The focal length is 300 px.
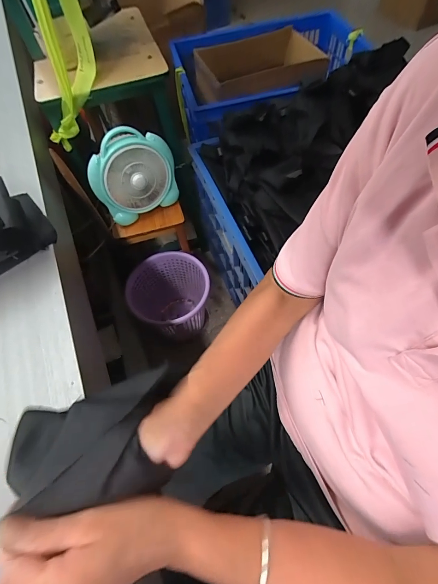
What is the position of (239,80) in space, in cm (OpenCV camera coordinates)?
(7.9, -83.4, 119.6)

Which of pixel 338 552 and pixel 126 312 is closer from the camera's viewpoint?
pixel 338 552

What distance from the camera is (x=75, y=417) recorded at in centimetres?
24.3

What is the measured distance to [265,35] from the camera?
1.332m

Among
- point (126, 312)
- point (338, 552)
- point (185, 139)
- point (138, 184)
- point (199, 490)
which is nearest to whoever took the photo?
point (338, 552)

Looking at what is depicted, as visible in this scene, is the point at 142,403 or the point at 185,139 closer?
the point at 142,403

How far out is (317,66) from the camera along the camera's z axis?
1.264 metres

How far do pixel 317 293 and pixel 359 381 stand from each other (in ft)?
0.350

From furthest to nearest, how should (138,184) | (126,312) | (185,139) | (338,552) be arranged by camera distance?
(185,139) → (126,312) → (138,184) → (338,552)

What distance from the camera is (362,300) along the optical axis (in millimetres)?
260

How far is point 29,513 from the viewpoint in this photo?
8.60 inches

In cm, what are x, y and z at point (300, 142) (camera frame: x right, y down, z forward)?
(21.6, -39.8, 80.6)

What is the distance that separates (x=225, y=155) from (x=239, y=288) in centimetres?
45.8

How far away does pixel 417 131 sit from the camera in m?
0.188

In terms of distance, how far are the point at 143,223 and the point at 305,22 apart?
4.201 ft

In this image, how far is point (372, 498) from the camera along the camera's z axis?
0.990ft

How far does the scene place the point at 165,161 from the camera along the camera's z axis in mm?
879

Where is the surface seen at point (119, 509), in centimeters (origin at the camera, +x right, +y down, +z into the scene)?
(-7.6, 16.5, 23.1)

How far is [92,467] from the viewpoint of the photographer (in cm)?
23.1

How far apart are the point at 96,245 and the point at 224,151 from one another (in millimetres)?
484

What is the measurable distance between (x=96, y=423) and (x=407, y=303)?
25.7 centimetres

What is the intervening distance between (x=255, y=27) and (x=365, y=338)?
1.664 m

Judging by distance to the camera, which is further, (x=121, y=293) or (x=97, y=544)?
(x=121, y=293)
